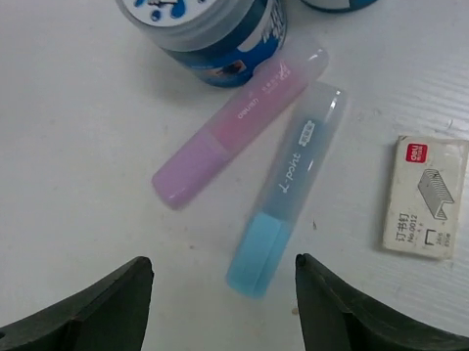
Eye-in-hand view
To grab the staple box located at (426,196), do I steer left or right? right
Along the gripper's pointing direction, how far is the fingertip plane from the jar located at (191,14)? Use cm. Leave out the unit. 8.4
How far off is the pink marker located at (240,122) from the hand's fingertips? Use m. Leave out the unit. 0.089
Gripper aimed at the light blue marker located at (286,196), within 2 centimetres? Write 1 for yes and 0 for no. 0
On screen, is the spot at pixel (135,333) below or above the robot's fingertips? below
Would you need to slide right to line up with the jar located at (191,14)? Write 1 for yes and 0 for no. 0
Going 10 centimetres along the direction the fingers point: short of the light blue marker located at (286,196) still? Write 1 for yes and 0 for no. 0
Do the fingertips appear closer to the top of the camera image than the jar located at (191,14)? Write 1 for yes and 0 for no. 0
